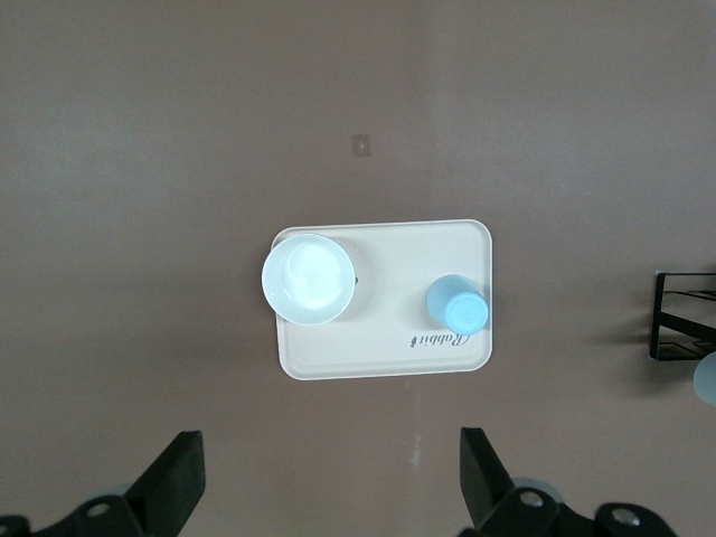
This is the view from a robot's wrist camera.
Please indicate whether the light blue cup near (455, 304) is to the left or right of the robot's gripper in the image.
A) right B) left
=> A)
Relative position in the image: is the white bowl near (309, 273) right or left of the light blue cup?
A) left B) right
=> A)
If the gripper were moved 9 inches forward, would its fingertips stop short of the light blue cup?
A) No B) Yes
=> B)
